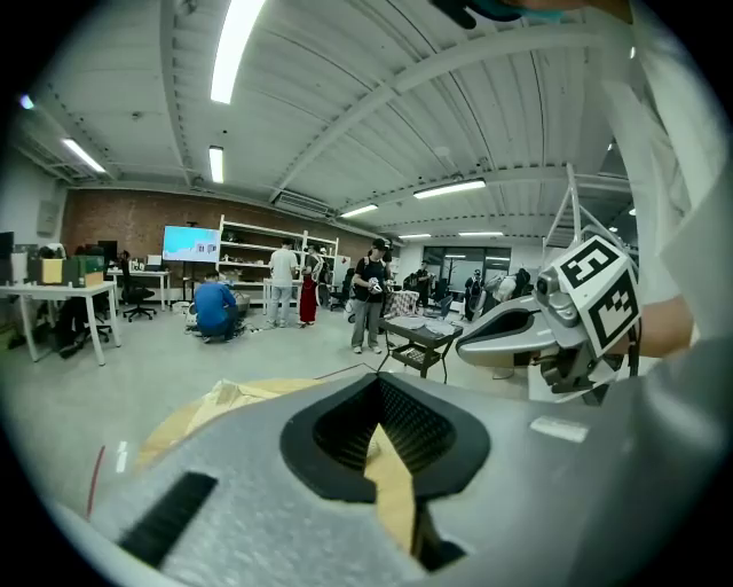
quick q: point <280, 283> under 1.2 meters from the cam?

No

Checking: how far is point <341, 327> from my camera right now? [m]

3.302

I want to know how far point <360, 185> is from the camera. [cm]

331.0

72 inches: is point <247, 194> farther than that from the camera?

Yes

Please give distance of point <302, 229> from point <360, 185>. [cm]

229.8

